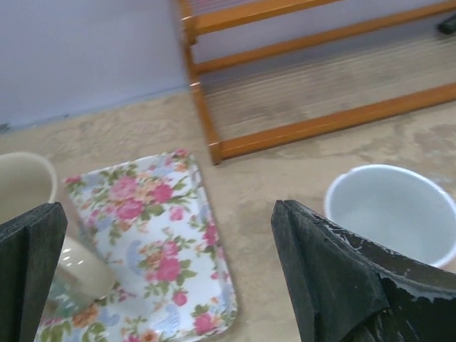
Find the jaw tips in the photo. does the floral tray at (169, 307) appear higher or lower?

In the photo, the floral tray at (169, 307) appears lower than the jaw tips.

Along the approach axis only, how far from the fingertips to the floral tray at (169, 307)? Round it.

Around 3 centimetres to go.

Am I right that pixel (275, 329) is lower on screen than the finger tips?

Yes.

